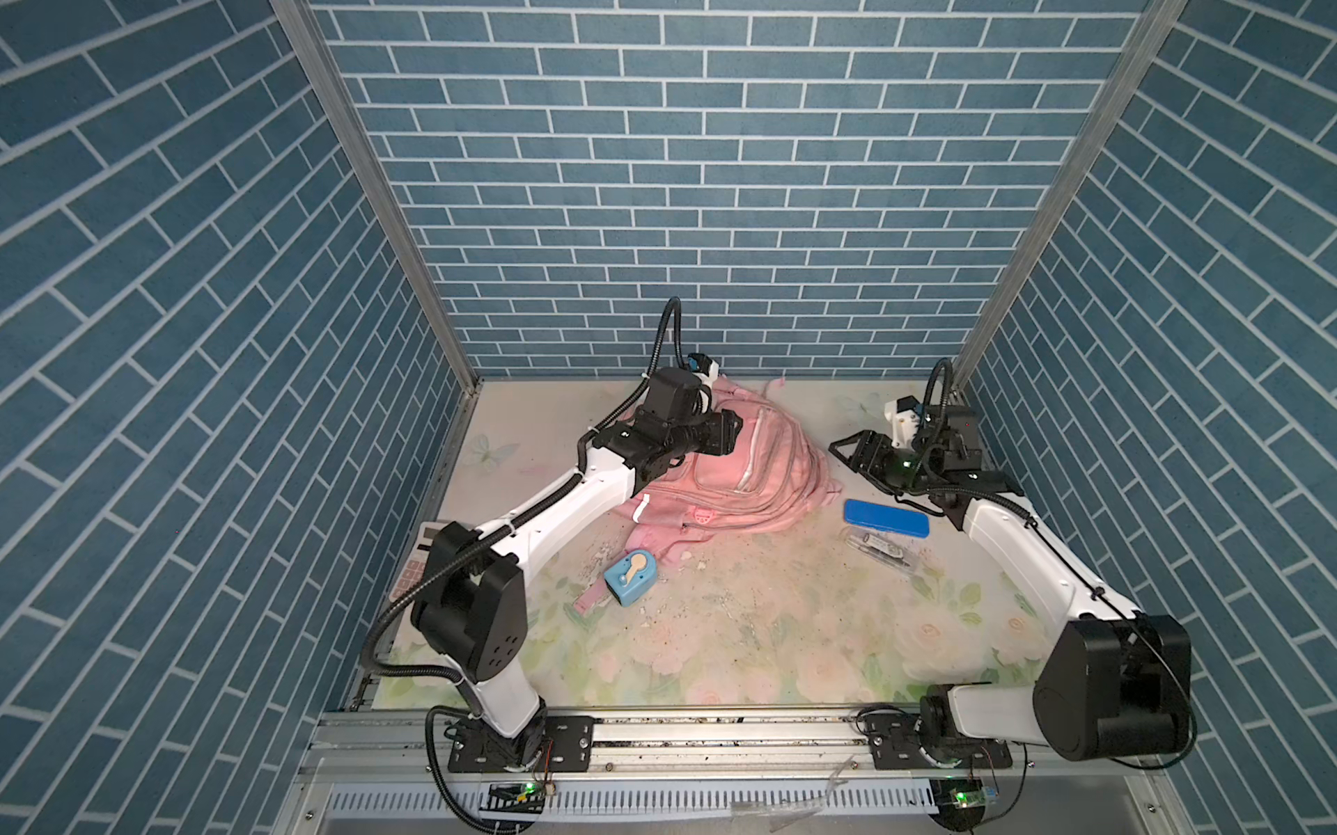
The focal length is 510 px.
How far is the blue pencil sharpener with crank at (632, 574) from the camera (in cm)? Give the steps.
Physical span ≈ 8.8 cm
Edges: (610, 591), (654, 558)
Apparent span = √((654 - 610)² + (591 - 558)²) = 55 px
Depth = focal length · physical span / apparent span = 510 · 8.8 / 55 = 81.6 cm
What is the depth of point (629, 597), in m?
0.840
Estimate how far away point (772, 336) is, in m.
1.171
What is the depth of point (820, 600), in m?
0.895
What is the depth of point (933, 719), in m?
0.672
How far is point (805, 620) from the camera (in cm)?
87.7
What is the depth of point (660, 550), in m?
0.929
